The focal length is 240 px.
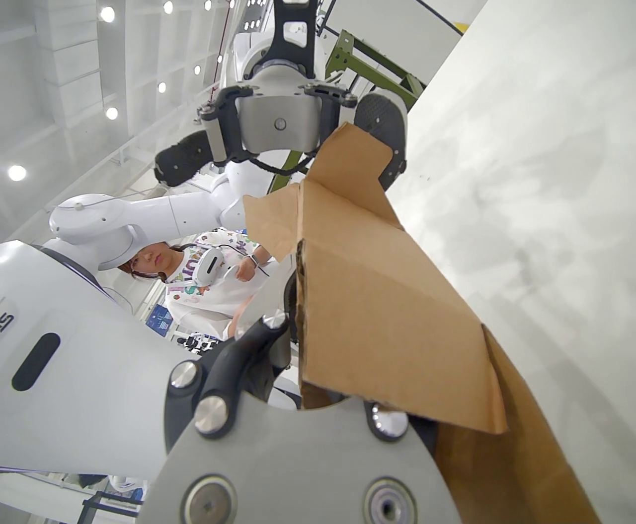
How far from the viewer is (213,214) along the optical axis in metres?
0.49

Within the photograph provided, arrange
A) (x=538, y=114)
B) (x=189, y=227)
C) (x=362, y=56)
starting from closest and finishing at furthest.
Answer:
1. (x=538, y=114)
2. (x=189, y=227)
3. (x=362, y=56)

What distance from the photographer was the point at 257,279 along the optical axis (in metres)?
0.95

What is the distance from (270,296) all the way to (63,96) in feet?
18.18

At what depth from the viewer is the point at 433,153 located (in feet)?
1.14

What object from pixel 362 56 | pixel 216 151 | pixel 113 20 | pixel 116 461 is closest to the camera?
pixel 216 151

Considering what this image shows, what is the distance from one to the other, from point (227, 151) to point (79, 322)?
0.34 m

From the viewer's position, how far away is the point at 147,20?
11.896ft

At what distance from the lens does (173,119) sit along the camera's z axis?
5313mm

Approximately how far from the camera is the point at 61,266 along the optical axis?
321 millimetres

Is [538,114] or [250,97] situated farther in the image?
[538,114]

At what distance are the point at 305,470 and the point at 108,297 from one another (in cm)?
45.8

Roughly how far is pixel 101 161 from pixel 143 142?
3.406ft

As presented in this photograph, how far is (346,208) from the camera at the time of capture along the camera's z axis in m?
0.13

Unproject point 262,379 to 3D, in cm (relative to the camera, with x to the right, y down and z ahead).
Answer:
(-1.7, 4.3, 7.7)

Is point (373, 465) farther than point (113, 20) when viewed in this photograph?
No

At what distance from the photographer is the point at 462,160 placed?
286 millimetres

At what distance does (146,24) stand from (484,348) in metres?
6.00

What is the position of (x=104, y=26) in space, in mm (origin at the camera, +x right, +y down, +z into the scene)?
(-3331, -3513, 3304)

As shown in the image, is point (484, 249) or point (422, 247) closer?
point (484, 249)

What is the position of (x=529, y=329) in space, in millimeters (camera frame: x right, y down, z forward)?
(160, 61, 165)

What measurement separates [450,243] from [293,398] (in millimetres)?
478

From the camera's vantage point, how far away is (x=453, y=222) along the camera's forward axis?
27.0 cm
